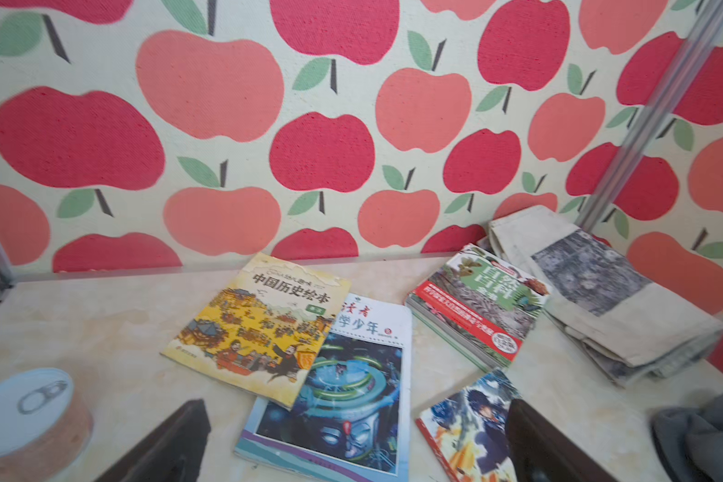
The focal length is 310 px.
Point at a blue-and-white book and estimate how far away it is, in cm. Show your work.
Location: (339, 397)
Edges: (319, 479), (374, 300)
Size in the image = √((374 - 319)² + (479 - 300)²) = 187 px
True size ≈ 24.8 cm
Distance = focal length × true size / size in the image = 310 × 24.8 / 187 = 41.1 cm
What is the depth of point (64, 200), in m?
0.450
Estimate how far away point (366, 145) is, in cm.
54.0
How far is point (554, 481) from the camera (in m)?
0.073
